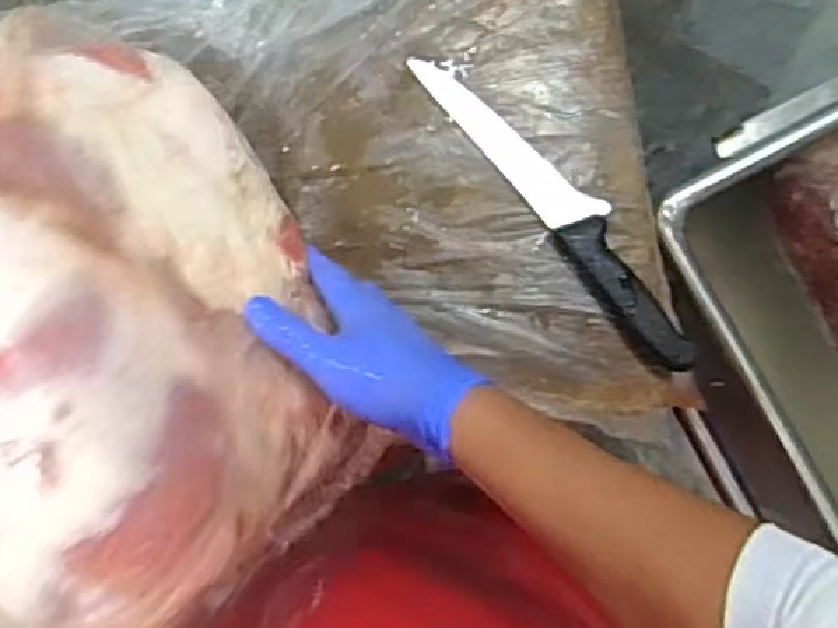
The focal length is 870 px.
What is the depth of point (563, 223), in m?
0.67
